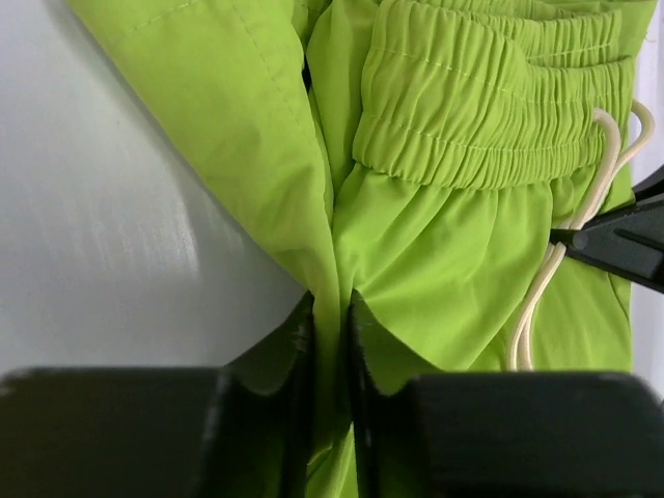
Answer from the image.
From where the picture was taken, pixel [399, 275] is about 14.9 cm away.
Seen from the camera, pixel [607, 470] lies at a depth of 2.8 cm.
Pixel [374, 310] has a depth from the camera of 14.4 cm.
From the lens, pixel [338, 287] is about 12.1 cm away.
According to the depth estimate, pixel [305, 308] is 12.2 cm from the camera.
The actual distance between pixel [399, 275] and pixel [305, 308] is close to 4.4 cm.
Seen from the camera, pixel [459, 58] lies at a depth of 13.7 cm.
